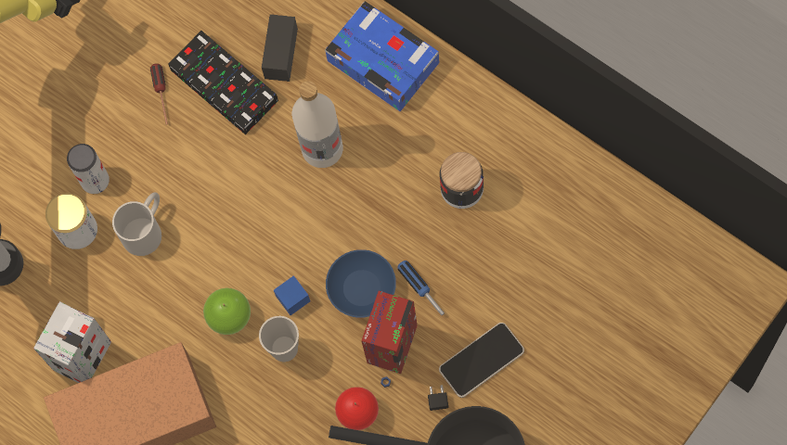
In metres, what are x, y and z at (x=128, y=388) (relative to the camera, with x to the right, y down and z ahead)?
(-0.457, 0.287, 3.563)

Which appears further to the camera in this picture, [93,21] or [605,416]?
[93,21]

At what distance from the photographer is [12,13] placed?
3519 mm

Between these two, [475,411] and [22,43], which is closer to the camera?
[475,411]

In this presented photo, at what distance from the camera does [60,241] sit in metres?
3.725

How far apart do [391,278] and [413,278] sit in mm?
40

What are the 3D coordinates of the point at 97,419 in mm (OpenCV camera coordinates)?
(-508, 339, 3550)

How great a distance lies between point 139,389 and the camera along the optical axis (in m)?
3.562

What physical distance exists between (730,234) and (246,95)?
0.911 m

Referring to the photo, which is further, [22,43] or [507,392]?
[22,43]

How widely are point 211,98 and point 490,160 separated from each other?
0.522 m

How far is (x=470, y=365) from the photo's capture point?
11.923ft

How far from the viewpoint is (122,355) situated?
3679mm

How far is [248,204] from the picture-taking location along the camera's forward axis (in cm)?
375.1

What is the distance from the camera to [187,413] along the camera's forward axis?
354.6cm

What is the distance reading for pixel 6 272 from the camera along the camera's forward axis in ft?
12.134
